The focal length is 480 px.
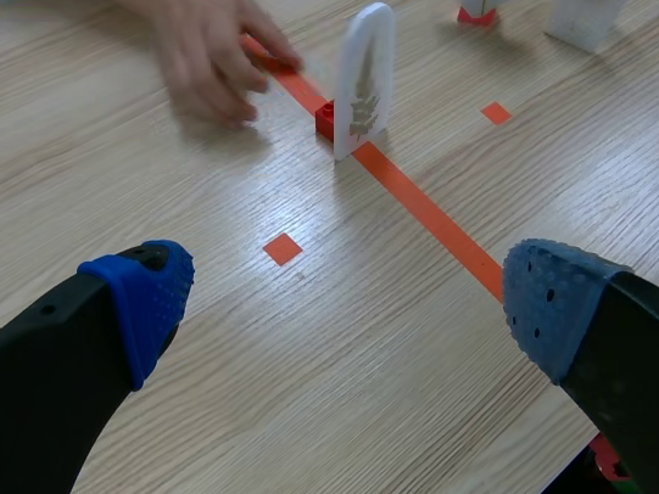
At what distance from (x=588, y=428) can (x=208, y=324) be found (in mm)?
238

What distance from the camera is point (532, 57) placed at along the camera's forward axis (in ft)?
1.420

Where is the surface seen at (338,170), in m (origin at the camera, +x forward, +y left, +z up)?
(0.365, -0.006, 0.058)

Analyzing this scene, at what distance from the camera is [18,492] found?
0.231 ft

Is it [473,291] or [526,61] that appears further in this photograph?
[526,61]

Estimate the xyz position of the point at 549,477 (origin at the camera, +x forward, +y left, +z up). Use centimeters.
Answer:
(27.5, -12.4, -13.1)

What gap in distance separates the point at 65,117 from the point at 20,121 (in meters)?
0.036

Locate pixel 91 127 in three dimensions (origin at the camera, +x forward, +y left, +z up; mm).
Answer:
(374, 191, 97)

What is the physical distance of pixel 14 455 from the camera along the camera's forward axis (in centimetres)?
6.9

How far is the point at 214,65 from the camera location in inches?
14.00

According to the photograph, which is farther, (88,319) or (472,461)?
(472,461)

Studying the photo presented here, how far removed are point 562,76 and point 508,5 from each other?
9.9 cm

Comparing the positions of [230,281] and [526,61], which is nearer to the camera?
[230,281]

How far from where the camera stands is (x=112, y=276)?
0.090 metres

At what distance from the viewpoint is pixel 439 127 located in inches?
15.35

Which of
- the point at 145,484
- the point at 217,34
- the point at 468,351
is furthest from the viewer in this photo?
the point at 217,34

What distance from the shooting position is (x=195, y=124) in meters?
0.380

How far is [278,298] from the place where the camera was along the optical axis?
0.315 m

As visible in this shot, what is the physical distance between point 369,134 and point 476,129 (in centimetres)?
8.9

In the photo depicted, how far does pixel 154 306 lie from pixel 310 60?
362mm

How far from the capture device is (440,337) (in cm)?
30.9

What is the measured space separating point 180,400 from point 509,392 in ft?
0.652

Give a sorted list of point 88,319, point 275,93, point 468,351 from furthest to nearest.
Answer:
point 275,93 → point 468,351 → point 88,319
